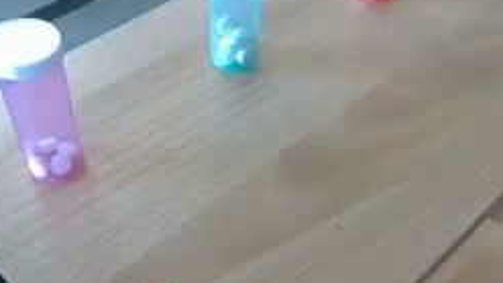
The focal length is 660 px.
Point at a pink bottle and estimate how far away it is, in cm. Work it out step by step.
Location: (23, 53)
Opposite edges: (7, 109), (68, 91)
Span in pixels = sqrt((68 - 7)^2 + (109 - 91)^2) = 64 px
True span ≈ 2.2 cm
Distance = focal length * true span / span in pixels = 660 * 2.2 / 64 = 22.7 cm
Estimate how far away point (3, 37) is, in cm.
22.2
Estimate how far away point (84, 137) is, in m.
0.281
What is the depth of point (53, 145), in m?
0.256
